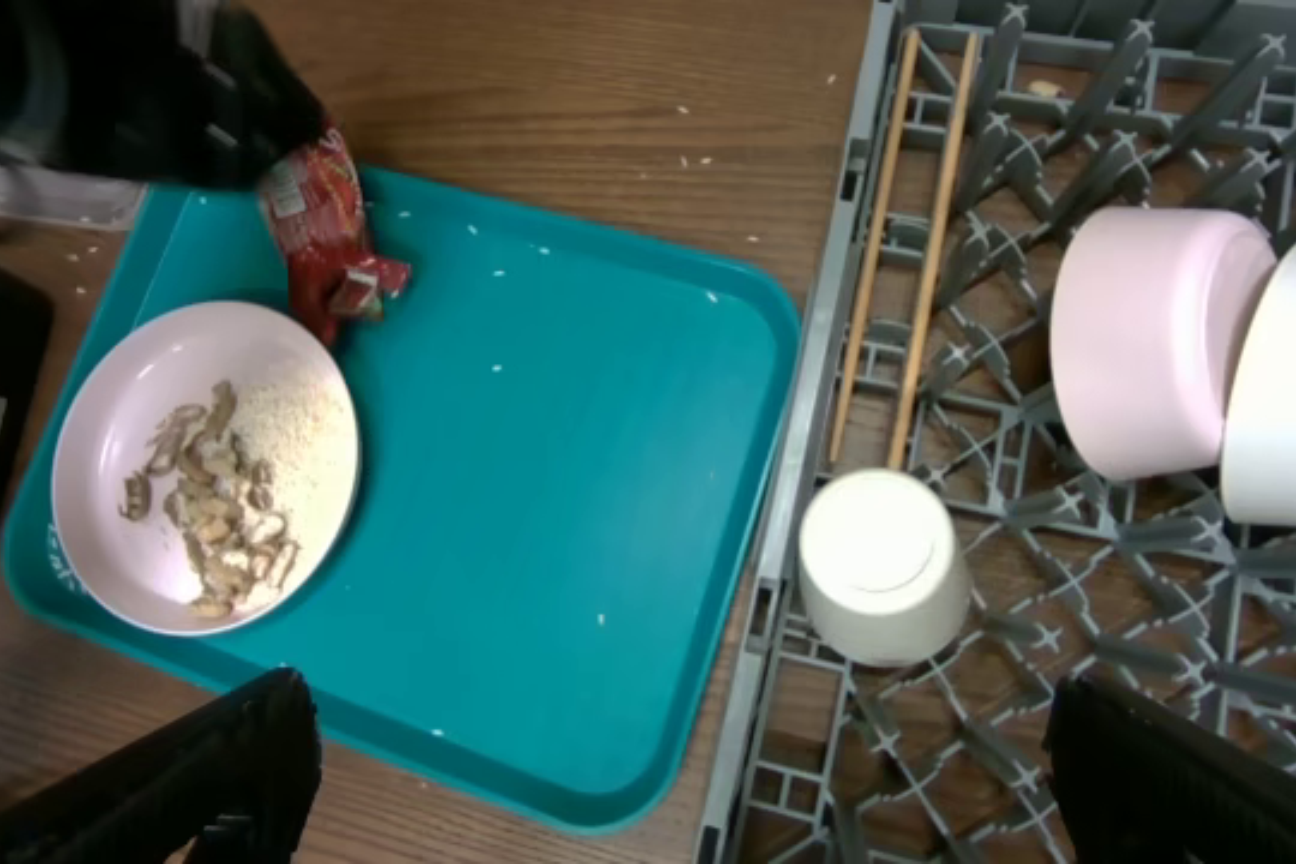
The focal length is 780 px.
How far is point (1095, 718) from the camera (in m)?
0.085
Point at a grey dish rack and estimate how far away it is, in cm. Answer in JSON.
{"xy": [1280, 627], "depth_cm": 35.9}
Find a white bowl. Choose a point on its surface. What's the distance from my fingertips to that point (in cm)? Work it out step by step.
Where the fingertips would meet: pixel (682, 714), depth ≈ 9.5 cm
White bowl: pixel (219, 339), depth ≈ 44.5 cm
Forward = object depth − fingertip depth = 44.5 − 9.5 = 35.0 cm
Right of the fingertips ≈ -26.7 cm
Down from the fingertips ≈ -8.6 cm
Distance = √(forward² + right² + down²) = √(35.0² + (-26.7)² + (-8.6)²) = 44.9 cm
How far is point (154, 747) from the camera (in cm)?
7.1
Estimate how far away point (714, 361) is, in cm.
42.4
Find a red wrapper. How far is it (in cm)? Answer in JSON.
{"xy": [342, 279], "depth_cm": 42.9}
